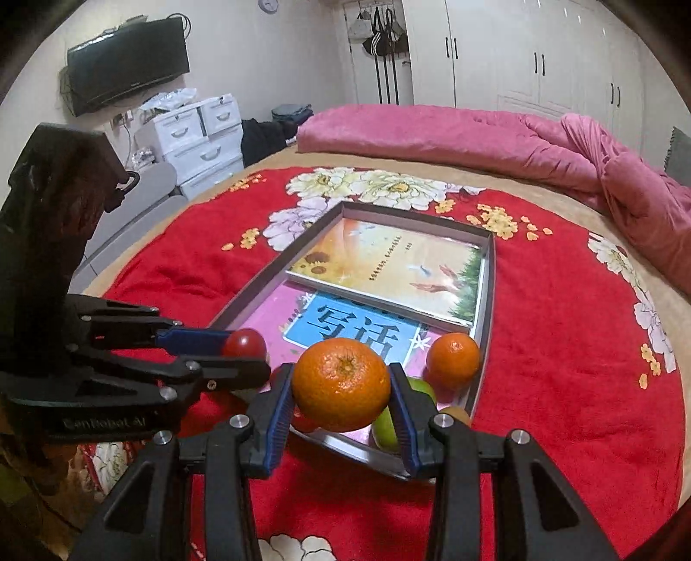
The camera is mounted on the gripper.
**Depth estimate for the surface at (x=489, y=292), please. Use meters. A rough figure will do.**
approximately 0.23 m

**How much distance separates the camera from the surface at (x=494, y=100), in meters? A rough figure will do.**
approximately 1.55 m

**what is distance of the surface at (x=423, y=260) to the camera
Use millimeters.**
approximately 297 mm

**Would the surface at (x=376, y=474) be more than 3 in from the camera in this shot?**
yes

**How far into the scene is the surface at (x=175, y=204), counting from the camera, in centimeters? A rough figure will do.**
approximately 106 cm

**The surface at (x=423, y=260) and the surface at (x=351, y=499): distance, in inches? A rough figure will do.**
approximately 10 in

